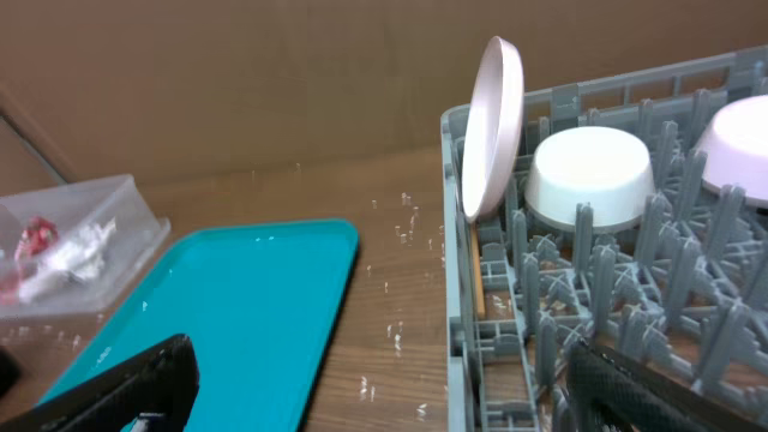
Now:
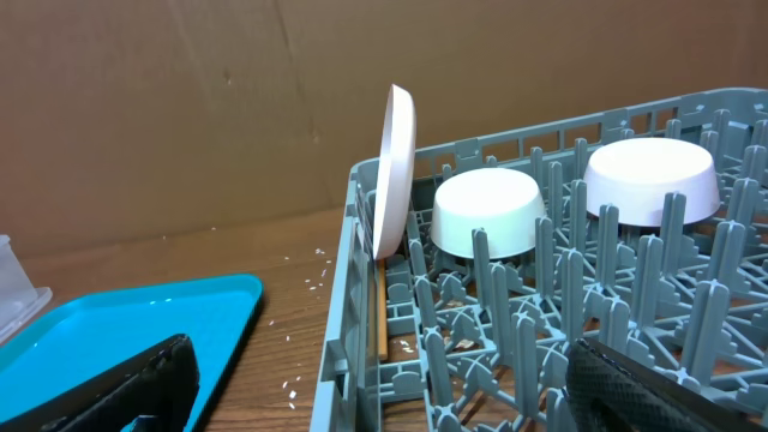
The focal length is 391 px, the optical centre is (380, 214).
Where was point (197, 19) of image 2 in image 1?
out of view
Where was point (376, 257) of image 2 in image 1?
[474, 219]
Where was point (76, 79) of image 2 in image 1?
[168, 23]
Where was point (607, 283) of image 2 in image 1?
[713, 258]
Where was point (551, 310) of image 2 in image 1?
[648, 281]
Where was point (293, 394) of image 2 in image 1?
[398, 337]
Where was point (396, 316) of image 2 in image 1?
[490, 273]
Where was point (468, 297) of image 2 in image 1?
[561, 259]
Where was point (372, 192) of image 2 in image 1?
[460, 139]
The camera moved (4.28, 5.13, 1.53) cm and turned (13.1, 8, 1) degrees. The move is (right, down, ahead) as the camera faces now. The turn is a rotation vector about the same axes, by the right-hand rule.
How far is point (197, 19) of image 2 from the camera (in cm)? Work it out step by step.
Match in image 1: out of view, so can't triangulate
Estimated depth: about 53.3 cm
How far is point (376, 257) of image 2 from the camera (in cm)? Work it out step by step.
Match in image 1: (474, 219)
Lens distortion: small
With the camera's turn undone = (474, 219) rotated by (-13.1, -8, -1) degrees = (420, 308)
Shift in y = 308 - 257 = 51 px
Pixels from centre = 308 - 214 = 94 px
Depth = (focal length * move down - pixels from centre * move ahead) / shift = (391 * 5.13 - 94 * 1.53) / 51 = (2005.83 - 143.82) / 51 = 1862.01 / 51 = 36.5 cm
